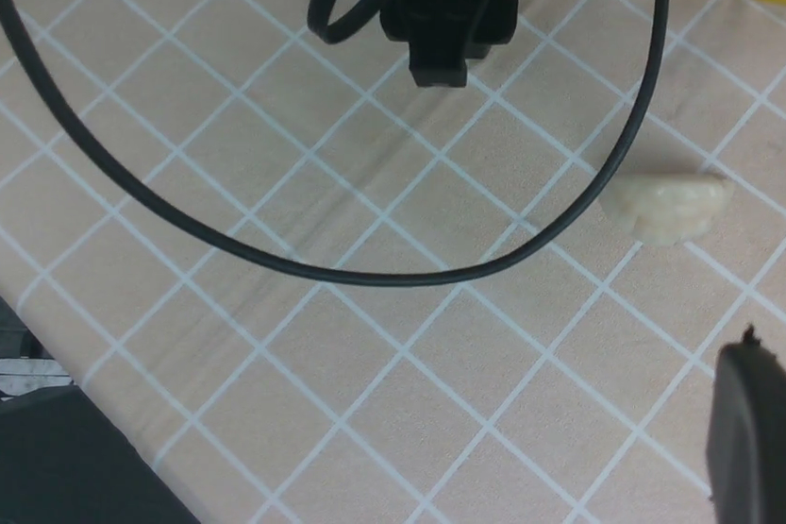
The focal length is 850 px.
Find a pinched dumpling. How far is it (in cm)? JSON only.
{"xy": [664, 206], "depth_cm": 37.4}
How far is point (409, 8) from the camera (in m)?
0.331
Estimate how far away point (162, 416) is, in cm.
37.4
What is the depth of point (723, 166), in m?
0.400
